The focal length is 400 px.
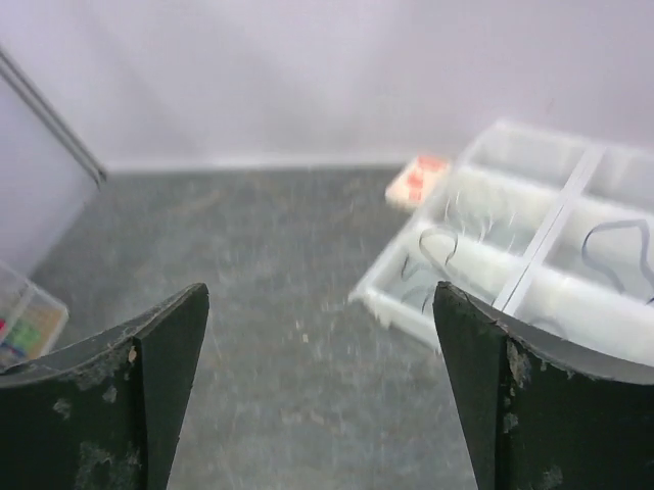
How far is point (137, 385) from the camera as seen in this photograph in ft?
0.310

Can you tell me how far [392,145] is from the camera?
73.1 cm

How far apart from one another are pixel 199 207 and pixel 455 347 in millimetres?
719

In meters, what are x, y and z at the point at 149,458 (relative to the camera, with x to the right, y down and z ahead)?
(-0.045, 0.054, 0.101)

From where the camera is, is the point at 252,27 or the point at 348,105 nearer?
the point at 252,27

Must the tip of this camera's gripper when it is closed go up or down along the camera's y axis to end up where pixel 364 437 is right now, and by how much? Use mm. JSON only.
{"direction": "down", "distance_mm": 199}

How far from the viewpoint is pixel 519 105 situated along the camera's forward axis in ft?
2.025

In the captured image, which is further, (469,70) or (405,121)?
(405,121)

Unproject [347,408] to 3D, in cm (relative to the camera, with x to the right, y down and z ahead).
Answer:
(2.7, 19.4, 47.3)

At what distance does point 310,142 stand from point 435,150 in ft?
0.772

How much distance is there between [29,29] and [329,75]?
0.557m

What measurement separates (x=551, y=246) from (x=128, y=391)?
47.7 centimetres

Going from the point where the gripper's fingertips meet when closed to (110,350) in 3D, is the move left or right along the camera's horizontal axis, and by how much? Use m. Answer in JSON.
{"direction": "left", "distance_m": 0.045}

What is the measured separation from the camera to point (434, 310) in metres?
0.151

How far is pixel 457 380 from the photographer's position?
0.417 ft

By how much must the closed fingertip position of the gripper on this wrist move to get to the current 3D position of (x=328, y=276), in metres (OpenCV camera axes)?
(0.007, 0.028, 0.453)

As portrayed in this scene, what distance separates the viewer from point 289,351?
53.9 centimetres

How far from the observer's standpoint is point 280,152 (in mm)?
807

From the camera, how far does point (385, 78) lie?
63.5 centimetres

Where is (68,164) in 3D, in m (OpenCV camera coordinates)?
(-0.591, -0.186, 0.912)

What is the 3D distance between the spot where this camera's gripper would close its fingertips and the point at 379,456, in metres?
0.360

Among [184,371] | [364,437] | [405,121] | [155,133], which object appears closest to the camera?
[184,371]

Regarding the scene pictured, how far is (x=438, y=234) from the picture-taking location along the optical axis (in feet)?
1.690

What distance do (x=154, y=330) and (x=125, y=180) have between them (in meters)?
0.919

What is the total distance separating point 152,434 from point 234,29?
665 millimetres

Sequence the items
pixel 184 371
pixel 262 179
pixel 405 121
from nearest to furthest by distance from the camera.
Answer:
pixel 184 371, pixel 405 121, pixel 262 179
